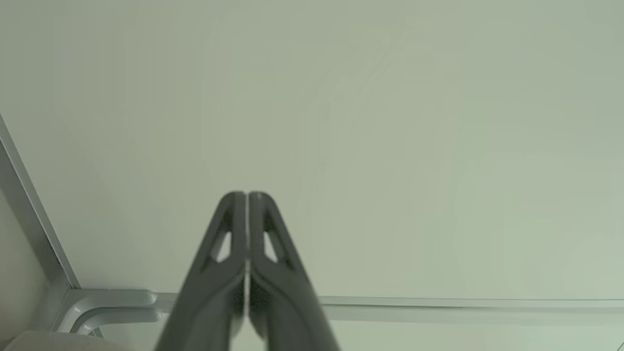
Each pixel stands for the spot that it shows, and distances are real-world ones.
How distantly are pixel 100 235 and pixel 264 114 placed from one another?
39.0 centimetres

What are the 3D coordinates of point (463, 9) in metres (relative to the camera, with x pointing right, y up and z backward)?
(0.173, 0.194, -0.546)

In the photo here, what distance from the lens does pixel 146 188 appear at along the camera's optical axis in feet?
2.249

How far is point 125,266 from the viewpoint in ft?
2.588

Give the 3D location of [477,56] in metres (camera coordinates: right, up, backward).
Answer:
(0.201, 0.148, -0.581)

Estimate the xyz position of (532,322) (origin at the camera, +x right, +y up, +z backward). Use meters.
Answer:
(0.409, -0.277, -0.890)

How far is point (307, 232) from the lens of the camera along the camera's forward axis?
2.482 ft

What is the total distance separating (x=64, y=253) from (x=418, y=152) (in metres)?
0.653

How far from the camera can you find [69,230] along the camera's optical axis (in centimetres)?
72.9

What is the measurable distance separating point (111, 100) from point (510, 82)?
1.750 feet

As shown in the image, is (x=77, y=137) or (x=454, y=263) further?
(x=454, y=263)

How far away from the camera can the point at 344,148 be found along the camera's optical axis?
659mm

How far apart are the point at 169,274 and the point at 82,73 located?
41.8cm

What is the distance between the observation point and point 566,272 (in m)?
0.822

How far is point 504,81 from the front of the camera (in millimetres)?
602

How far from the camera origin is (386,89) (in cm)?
60.5

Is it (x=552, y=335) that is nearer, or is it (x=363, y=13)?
(x=363, y=13)

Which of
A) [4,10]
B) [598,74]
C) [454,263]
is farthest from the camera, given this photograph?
[454,263]

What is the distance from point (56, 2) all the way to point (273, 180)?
39.2 cm

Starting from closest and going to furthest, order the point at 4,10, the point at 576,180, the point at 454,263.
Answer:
the point at 4,10 < the point at 576,180 < the point at 454,263

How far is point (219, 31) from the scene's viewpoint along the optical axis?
54.6 cm

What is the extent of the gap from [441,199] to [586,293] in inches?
14.42
